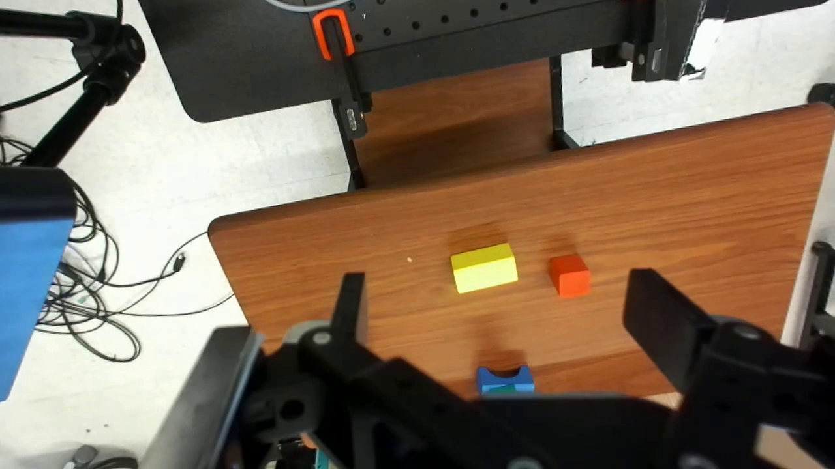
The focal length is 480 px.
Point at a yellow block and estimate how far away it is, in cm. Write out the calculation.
Location: (483, 266)
Opposite edges: (454, 274), (514, 261)
Size in pixels = sqrt((514 - 454)^2 + (274 - 261)^2) = 61 px
Actual size: about 6.0 cm
Depth = focal length * actual size / size in pixels = 480 * 6.0 / 61 = 47.2 cm
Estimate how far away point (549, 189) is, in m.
0.457
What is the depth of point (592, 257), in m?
0.498
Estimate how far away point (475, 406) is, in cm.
8.6
